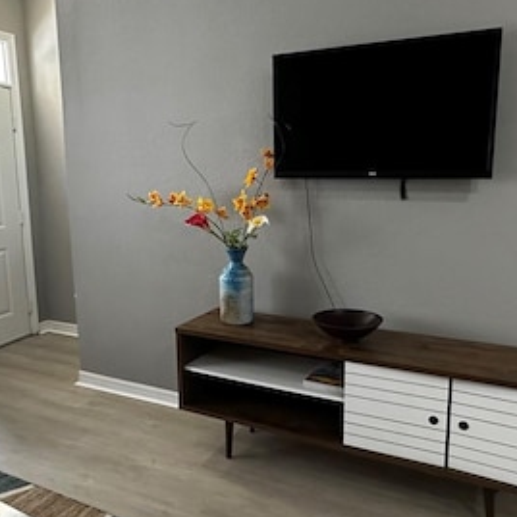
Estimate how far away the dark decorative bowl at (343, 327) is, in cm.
206.4
